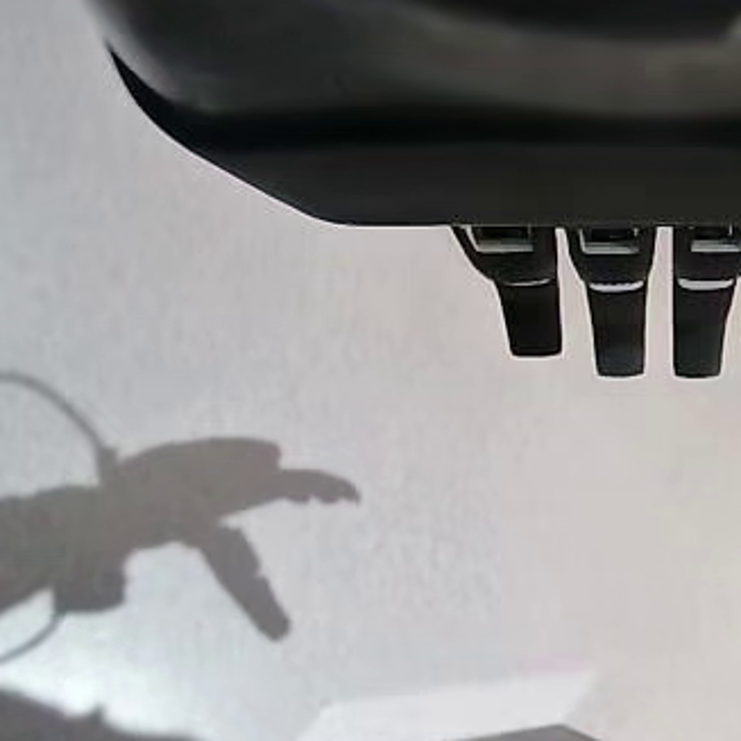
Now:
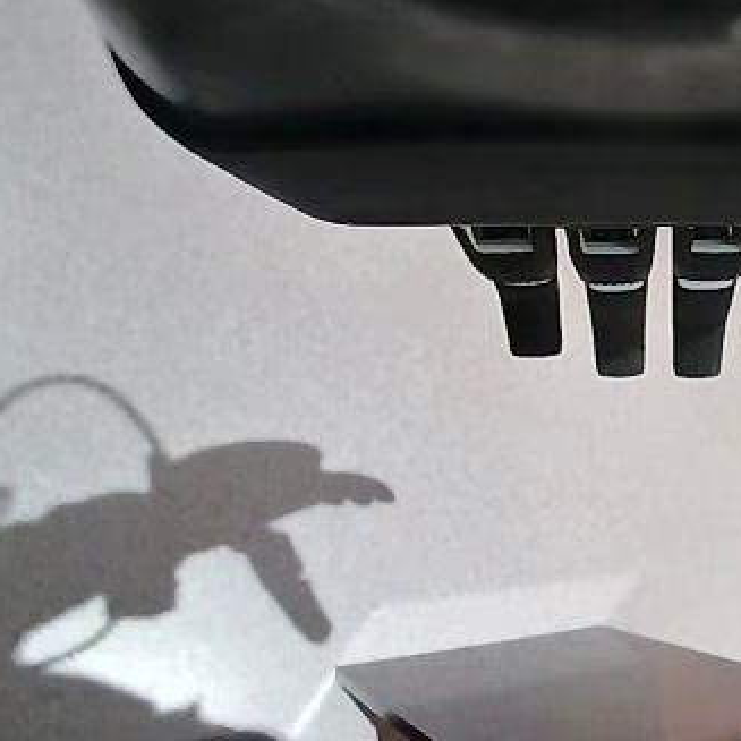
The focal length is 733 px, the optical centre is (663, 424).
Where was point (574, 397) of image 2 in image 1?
[546, 485]
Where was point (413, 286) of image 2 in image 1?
[392, 370]
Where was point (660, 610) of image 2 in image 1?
[620, 707]
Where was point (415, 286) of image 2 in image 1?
[394, 370]
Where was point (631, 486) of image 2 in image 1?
[598, 576]
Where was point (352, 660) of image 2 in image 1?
out of view
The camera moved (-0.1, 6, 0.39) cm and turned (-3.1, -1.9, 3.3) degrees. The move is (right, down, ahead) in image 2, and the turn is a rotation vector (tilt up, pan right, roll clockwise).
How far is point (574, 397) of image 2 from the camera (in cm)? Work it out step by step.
Match in image 1: (546, 485)
Lens distortion: small
With the camera's turn undone = (546, 485) rotated by (3.1, 1.9, -3.3) degrees = (574, 451)
Shift in y = 451 - 397 = 54 px
Pixels from centre = 451 - 424 = 27 px
Depth = (focal length * move down - pixels from centre * move ahead) / shift = (733 * 6 - 27 * 0.39) / 54 = (4398 - 10.53) / 54 = 4387.47 / 54 = 81.2 cm
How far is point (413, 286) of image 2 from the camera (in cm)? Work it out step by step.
Match in image 1: (392, 370)
Lens distortion: small
With the camera's turn undone = (392, 370) rotated by (3.1, 1.9, -3.3) degrees = (414, 346)
Shift in y = 346 - 286 = 60 px
Pixels from centre = 346 - 424 = -78 px
Depth = (focal length * move down - pixels from centre * move ahead) / shift = (733 * 6 - (-78) * 0.39) / 60 = (4398 - (-30.42)) / 60 = 4428.42 / 60 = 73.8 cm
